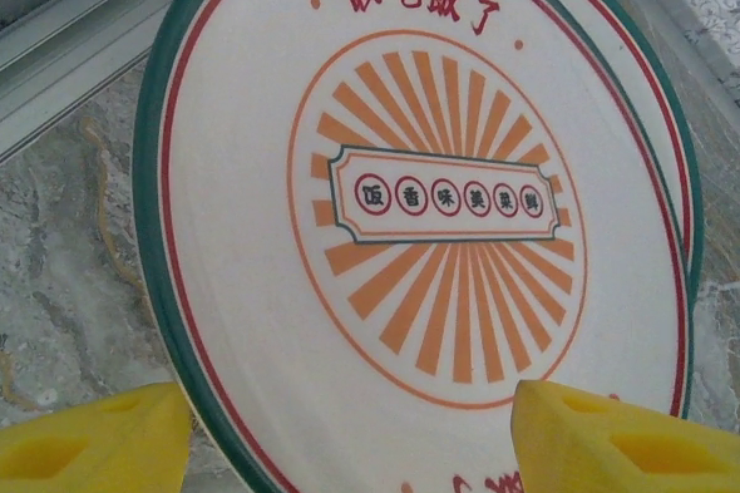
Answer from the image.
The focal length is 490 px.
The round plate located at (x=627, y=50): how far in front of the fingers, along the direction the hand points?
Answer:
Moving straight along its axis, the tool tip reaches the level of the round plate located at (x=627, y=50) after 5.2 inches.
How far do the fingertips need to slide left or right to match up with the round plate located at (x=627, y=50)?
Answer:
To be in line with the round plate located at (x=627, y=50), the fingertips should slide 4.2 inches to the right.
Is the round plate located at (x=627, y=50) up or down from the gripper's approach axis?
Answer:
To aim directly at the round plate located at (x=627, y=50), the end effector must shift, in its own frame, up.
